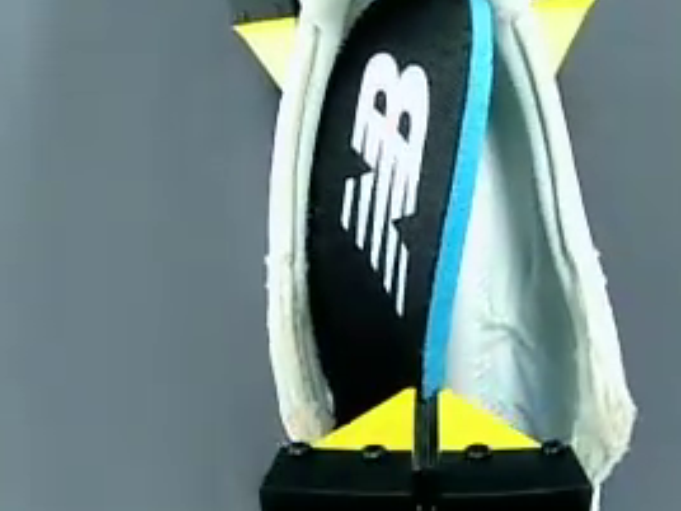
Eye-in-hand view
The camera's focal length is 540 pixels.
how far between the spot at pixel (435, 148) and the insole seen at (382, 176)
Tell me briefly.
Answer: Just about 1.5 cm.
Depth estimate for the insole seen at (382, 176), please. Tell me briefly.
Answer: The camera is 11.4 cm from the insole seen at (382, 176).
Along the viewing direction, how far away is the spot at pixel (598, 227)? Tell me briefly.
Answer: The spot at pixel (598, 227) sits about 18.7 cm away.
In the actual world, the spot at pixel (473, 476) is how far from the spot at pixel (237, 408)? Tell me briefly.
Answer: 15.0 cm
